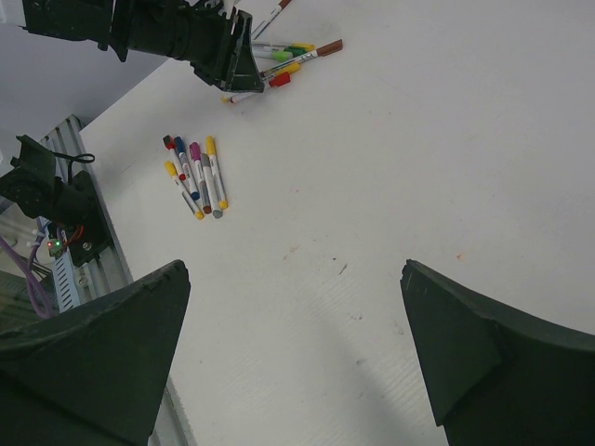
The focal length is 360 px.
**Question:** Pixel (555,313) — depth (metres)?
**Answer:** 0.31

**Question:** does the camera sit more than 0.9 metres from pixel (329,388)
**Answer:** no

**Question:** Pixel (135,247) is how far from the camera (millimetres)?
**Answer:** 527

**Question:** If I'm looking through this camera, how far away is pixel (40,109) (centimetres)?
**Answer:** 75

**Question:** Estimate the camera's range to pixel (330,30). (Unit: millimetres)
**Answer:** 591

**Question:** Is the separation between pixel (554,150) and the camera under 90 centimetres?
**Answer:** yes

